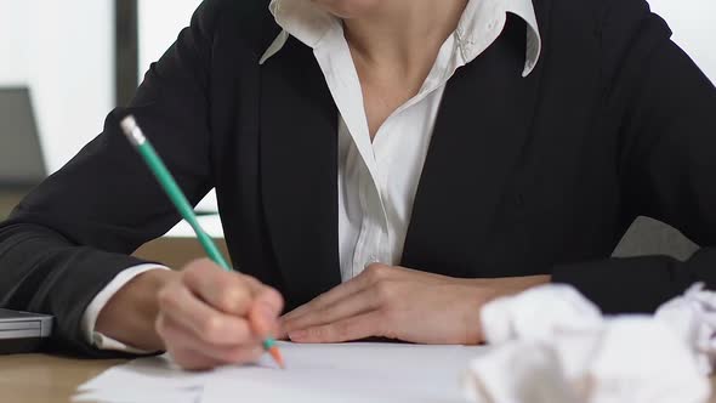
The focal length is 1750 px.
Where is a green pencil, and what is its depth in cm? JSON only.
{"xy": [181, 205], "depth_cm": 107.3}
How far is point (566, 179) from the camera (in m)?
1.421
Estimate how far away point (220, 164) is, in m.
1.515
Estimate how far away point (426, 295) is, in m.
1.239
